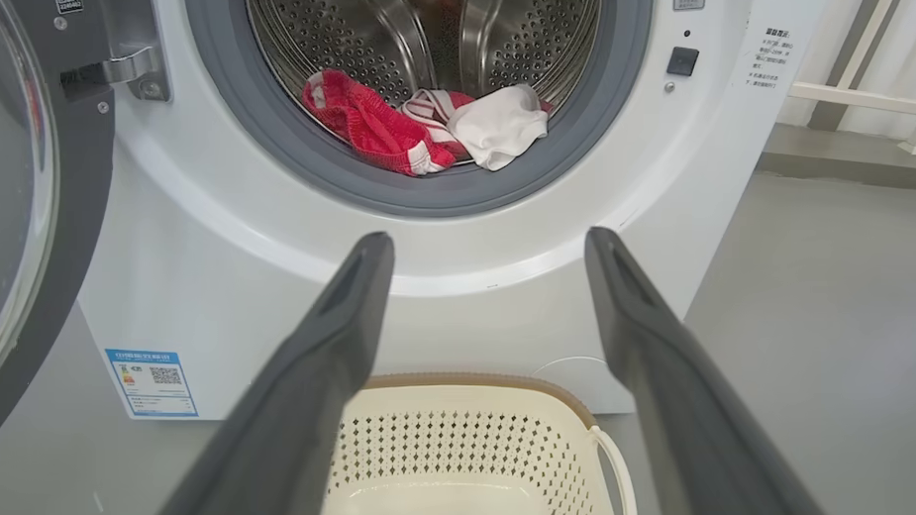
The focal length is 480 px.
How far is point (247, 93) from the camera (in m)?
0.369
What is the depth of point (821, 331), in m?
0.875
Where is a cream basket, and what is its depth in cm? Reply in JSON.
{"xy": [466, 446], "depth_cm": 53.3}
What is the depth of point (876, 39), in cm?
148.2
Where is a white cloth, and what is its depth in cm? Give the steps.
Location: (497, 124)
Endpoints: (466, 149), (536, 95)
Apparent size = sqrt((536 - 466)^2 + (149 - 95)^2) = 88 px
Real size ≈ 9.0 cm
Depth = focal length * real size / apparent size = 480 * 9.0 / 88 = 49.1 cm
